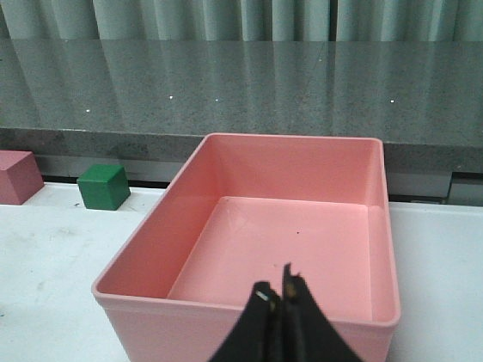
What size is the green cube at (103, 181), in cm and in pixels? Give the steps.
Real size ≈ 6.7 cm
Endpoints: (103, 164), (103, 209)
Apparent size = 209 − 164 = 45 px
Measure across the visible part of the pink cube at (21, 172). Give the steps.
Real size ≈ 8.0 cm
Endpoints: (21, 151), (21, 204)
Apparent size = 204 − 151 = 53 px
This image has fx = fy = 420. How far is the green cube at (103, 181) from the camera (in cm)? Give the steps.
Distance = focal length × real size / apparent size = 420 × 6.7 / 45 = 62.5 cm
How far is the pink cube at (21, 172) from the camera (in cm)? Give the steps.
Distance = focal length × real size / apparent size = 420 × 8.0 / 53 = 63.4 cm
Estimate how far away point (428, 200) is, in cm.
61.7
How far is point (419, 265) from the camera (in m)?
0.50
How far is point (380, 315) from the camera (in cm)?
37.2
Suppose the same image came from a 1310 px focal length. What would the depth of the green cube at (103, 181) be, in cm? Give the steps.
Distance = focal length × real size / apparent size = 1310 × 6.7 / 45 = 195.0 cm
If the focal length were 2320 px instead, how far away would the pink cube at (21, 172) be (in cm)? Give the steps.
Distance = focal length × real size / apparent size = 2320 × 8.0 / 53 = 350.2 cm
